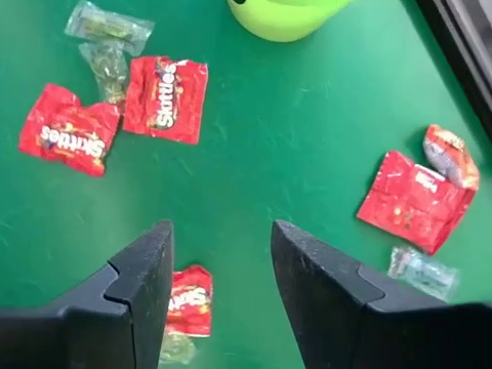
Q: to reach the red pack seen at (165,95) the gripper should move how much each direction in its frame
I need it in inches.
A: left by 1.6 in, up by 0.8 in, forward by 8.9 in
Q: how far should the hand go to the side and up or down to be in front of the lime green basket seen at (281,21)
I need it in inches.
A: right by 2.4 in, up by 3.4 in
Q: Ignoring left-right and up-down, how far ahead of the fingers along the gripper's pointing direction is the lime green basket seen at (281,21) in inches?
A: 9.0 in
